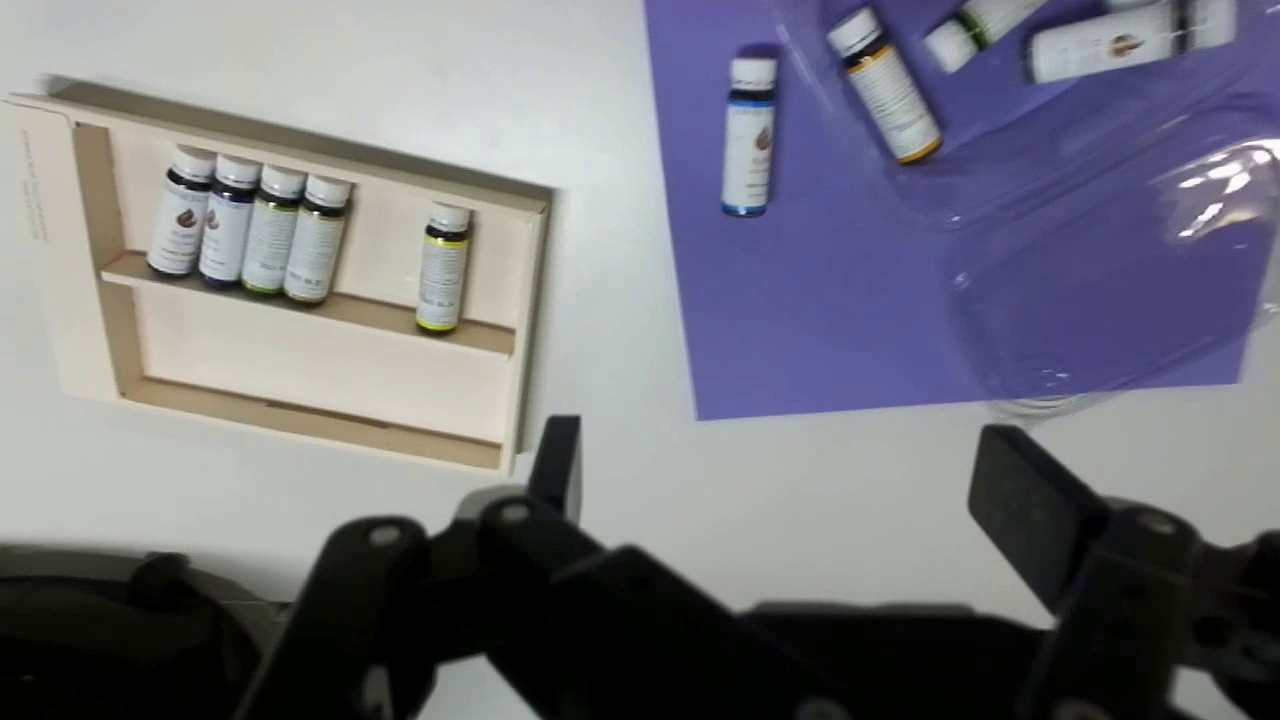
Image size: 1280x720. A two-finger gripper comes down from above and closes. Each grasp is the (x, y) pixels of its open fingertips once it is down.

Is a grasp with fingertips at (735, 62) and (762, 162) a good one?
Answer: No

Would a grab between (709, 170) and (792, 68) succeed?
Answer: No

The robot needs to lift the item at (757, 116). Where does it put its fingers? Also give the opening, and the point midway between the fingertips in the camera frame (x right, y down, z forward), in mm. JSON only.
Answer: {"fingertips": [[704, 136], [791, 138]], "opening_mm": 45, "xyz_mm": [55, -118, 384]}

